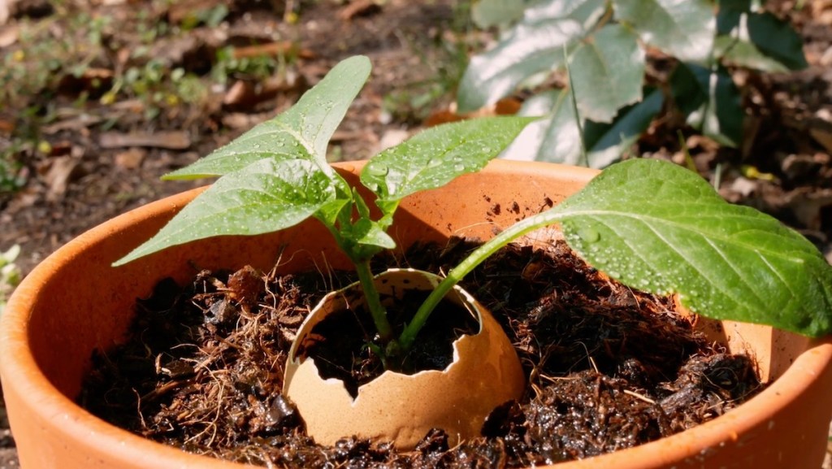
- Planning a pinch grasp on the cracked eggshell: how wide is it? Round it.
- 0.04 m
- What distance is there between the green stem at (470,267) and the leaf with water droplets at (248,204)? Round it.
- 0.04 m
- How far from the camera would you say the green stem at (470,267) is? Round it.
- 0.26 m
